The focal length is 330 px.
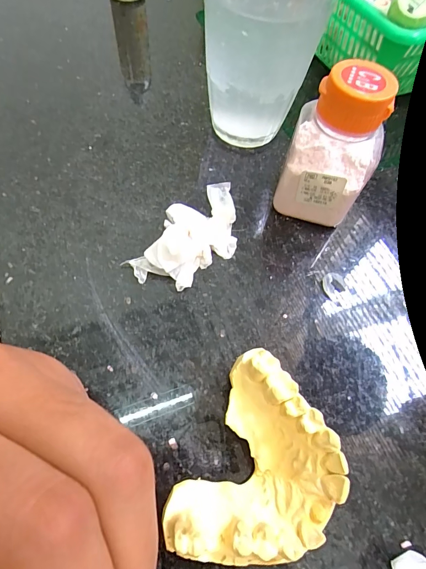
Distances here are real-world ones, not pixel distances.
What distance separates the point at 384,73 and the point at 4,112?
22.6cm

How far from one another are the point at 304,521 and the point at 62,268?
14.9 centimetres

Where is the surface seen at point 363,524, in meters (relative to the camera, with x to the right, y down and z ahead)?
(0.057, 0.091, 0.126)

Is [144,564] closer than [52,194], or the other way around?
[144,564]

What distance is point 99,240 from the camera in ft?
0.587

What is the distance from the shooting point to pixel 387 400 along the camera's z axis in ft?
0.489

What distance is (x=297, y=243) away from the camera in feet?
0.610

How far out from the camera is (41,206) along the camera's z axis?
7.36 inches

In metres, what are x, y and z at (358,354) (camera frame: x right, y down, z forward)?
(0.069, 0.033, 0.159)

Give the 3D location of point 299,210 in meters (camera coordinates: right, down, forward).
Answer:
(0.048, -0.041, 0.185)

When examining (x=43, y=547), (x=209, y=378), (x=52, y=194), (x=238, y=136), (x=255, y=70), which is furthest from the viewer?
(x=238, y=136)

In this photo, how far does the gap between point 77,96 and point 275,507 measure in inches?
10.43

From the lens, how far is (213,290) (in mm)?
170

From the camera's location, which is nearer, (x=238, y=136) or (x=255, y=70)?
(x=255, y=70)

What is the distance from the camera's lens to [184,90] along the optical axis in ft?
0.801

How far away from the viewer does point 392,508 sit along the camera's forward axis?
12.9cm

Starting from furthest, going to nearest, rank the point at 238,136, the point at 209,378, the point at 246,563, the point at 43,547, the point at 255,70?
the point at 238,136, the point at 255,70, the point at 209,378, the point at 246,563, the point at 43,547

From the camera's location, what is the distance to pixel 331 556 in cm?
12.1

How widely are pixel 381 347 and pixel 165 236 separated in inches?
4.62

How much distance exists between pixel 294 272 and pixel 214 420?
0.085m

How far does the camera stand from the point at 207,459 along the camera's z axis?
133 millimetres

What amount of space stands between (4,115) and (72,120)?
0.044 meters

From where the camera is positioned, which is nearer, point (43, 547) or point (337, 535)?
point (43, 547)
